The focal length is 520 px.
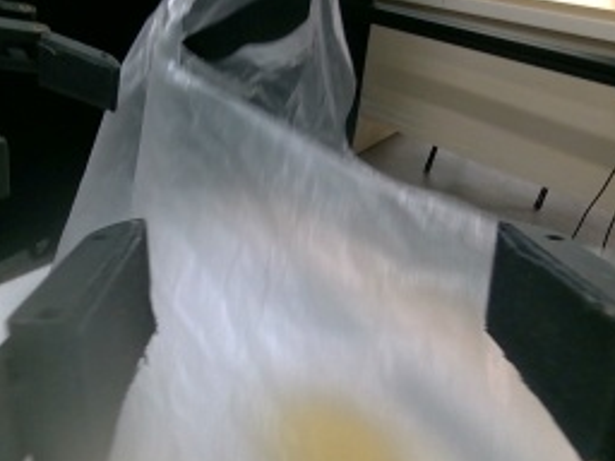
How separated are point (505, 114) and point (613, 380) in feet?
5.130

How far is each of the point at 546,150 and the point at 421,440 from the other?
1.258 meters

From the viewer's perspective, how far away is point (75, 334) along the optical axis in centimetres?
6.4

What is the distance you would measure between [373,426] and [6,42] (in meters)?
0.377

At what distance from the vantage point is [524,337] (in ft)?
0.307

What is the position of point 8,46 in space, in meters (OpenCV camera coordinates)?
(-0.134, -0.082, 0.223)

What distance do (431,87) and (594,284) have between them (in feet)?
5.328

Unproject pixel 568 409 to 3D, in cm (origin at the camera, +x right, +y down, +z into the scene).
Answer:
(4.0, 2.7, 8.3)

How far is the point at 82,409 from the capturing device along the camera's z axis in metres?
0.068

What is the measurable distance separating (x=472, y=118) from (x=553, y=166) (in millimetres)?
263

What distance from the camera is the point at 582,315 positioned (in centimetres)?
7.9

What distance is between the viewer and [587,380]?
0.078 m

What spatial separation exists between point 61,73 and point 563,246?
8.82 inches

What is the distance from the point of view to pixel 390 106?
67.71 inches

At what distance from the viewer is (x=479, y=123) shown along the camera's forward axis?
156.4 cm

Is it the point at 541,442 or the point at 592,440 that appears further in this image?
the point at 541,442

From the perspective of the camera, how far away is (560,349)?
8.4 centimetres

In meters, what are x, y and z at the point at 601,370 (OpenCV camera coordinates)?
(0.041, 0.019, 0.075)

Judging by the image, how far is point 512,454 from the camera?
426 millimetres
